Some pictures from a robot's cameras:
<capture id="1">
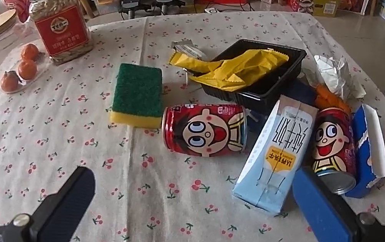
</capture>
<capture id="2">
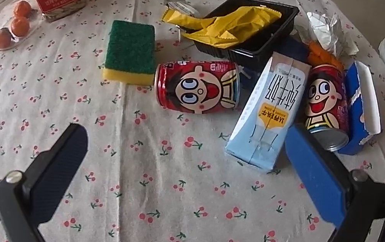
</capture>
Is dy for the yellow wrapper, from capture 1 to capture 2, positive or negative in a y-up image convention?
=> positive
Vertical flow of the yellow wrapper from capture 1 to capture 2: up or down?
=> up
